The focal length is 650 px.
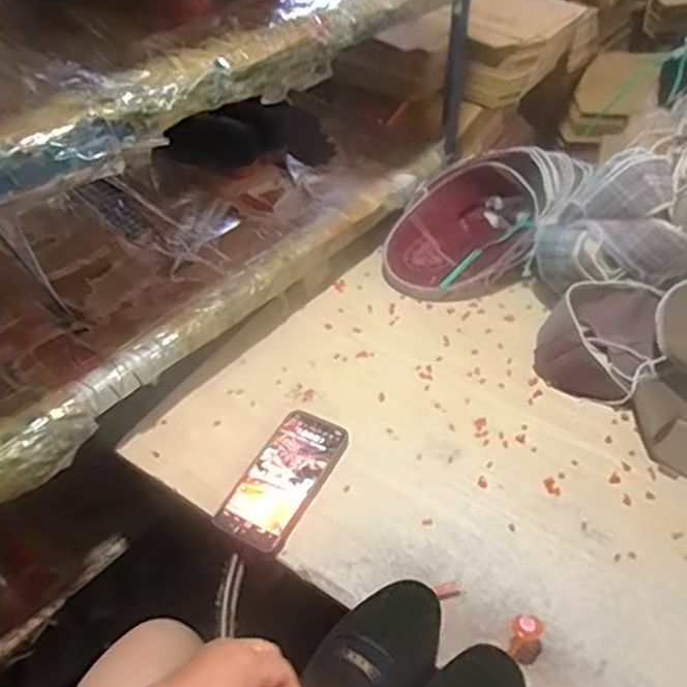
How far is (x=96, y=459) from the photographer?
0.82 meters

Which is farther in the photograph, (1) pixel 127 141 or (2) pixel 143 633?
(2) pixel 143 633

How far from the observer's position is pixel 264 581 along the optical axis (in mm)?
774

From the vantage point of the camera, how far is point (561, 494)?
693mm

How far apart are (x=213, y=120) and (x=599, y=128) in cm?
76.9

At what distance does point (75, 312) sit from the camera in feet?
2.55

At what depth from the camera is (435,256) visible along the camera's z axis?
935 millimetres

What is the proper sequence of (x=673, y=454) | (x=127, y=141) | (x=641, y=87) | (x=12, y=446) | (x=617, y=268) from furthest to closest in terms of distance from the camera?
(x=641, y=87), (x=617, y=268), (x=673, y=454), (x=12, y=446), (x=127, y=141)

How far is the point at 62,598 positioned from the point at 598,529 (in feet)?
2.12

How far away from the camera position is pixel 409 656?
0.56 meters

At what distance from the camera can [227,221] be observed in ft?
2.95

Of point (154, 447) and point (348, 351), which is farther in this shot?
point (348, 351)

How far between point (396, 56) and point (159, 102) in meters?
0.62

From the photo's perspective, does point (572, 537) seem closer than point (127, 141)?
No

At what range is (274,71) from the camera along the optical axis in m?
0.66

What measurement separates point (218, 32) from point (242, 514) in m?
0.50

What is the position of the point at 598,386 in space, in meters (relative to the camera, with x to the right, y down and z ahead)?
(0.300, 0.050, 0.766)

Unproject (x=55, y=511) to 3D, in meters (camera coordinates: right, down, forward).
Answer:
(-0.362, 0.211, 0.820)

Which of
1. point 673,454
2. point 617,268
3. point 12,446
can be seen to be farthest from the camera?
point 617,268

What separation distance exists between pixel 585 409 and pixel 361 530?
0.31 meters

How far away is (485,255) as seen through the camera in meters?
0.91

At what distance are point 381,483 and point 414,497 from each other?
3.9 cm

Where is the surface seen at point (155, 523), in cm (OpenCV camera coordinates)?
(-25.2, 24.1, 87.7)
